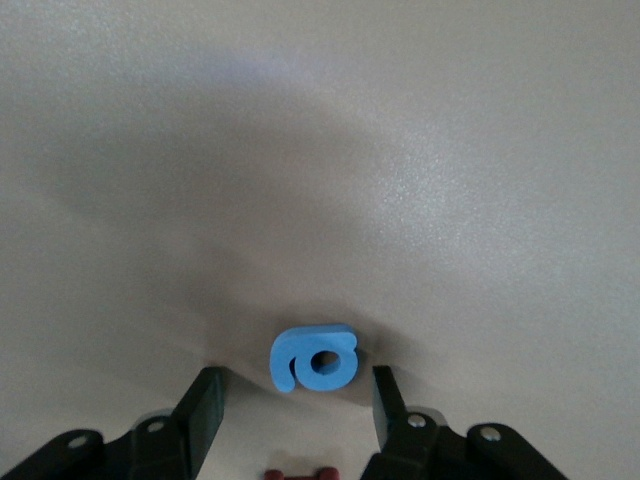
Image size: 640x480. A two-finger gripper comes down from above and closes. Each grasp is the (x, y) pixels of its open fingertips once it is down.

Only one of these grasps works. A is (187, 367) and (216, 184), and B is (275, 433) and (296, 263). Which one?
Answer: B

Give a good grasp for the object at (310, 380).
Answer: [[312, 297], [314, 407]]

